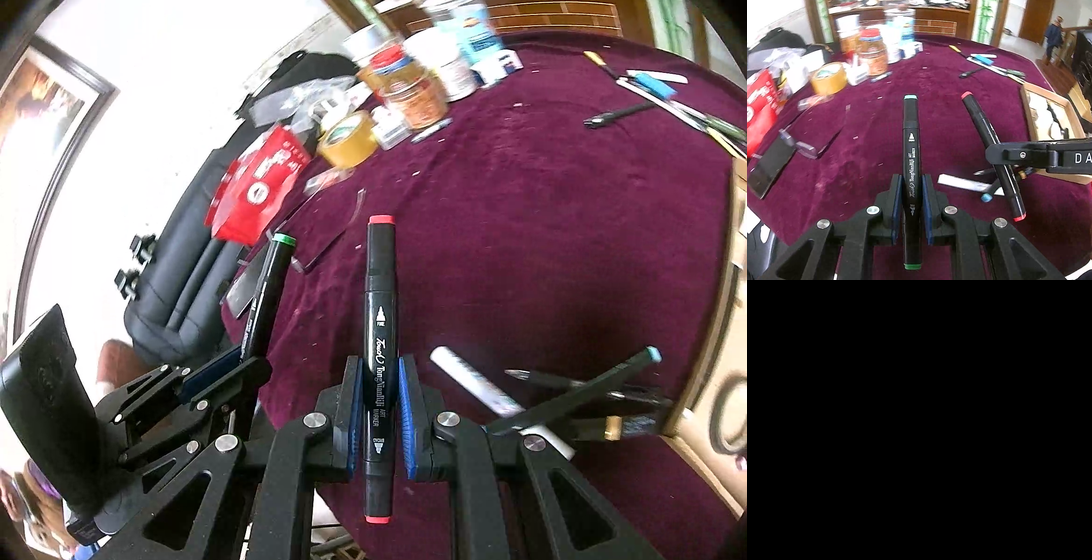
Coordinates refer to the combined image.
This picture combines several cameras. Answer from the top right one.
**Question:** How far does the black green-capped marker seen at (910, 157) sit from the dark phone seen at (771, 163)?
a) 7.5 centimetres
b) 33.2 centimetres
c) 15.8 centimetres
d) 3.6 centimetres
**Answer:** b

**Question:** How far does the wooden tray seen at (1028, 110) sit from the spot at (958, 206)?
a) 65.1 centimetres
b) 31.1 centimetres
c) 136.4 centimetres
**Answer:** b

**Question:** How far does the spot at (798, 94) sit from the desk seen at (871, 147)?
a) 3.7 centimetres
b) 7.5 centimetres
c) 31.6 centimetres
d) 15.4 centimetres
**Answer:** c

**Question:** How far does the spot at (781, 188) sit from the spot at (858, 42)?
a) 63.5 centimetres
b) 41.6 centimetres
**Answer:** b

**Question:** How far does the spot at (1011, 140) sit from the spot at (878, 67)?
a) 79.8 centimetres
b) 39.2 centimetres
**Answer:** b

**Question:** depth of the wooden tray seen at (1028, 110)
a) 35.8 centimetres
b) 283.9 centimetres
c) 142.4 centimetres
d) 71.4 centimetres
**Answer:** a

